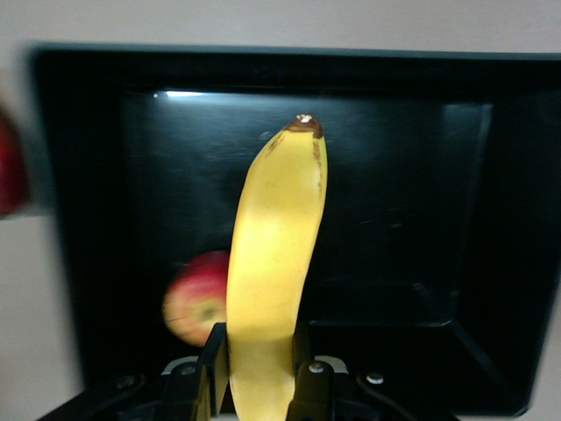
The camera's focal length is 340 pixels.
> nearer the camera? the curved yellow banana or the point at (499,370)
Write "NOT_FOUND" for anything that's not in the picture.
the curved yellow banana
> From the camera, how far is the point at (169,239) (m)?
0.313 m
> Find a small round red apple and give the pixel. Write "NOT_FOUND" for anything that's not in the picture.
(195,309)
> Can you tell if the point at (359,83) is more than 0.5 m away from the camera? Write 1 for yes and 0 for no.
0
